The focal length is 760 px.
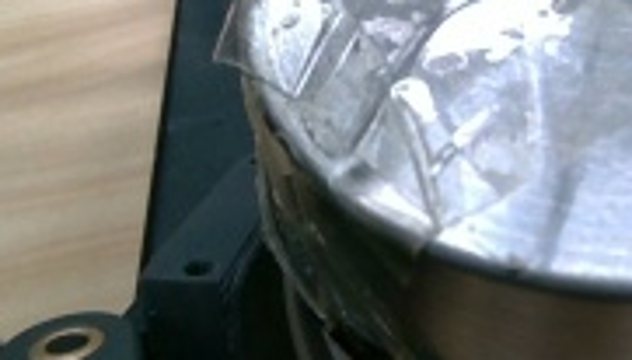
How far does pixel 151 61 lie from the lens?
0.916 feet

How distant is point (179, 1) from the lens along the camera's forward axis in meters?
0.277

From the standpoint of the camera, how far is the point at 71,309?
215 millimetres

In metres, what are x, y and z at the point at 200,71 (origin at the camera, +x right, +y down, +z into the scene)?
(-0.034, -0.034, 0.248)

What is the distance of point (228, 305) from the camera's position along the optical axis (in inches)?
2.86

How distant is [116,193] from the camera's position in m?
0.240

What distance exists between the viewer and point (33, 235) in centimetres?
23.5

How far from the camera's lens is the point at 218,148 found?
22.4cm

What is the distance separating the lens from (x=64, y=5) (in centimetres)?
31.1

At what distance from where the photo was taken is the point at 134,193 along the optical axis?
0.239 meters

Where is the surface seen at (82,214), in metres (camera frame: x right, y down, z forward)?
(-0.065, 0.010, 0.237)

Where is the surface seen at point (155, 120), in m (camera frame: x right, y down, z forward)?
(-0.049, -0.019, 0.258)
